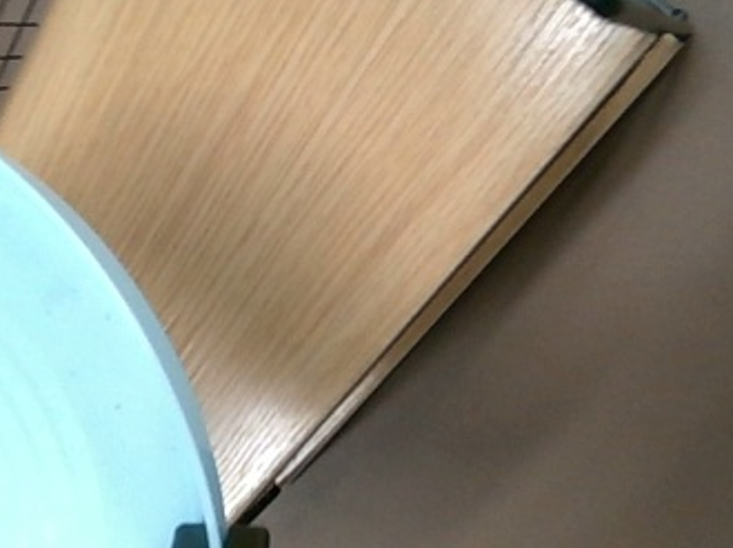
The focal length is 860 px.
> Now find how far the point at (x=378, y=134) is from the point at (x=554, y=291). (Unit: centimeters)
Looks like 18.6 centimeters.
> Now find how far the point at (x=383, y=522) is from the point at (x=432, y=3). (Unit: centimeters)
Looks like 31.3 centimeters.
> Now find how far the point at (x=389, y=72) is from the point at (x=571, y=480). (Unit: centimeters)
Looks like 25.4 centimeters.
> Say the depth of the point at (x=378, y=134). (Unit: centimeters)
Maybe 23.3 centimeters.
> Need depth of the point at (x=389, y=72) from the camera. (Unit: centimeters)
Estimated at 22.8 centimeters.
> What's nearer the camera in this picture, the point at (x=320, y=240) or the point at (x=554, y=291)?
Closer: the point at (x=320, y=240)
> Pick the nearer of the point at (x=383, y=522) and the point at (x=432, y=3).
I'd say the point at (x=432, y=3).
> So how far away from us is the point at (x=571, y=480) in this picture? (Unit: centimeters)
The point at (x=571, y=480) sits about 41.3 centimeters away.
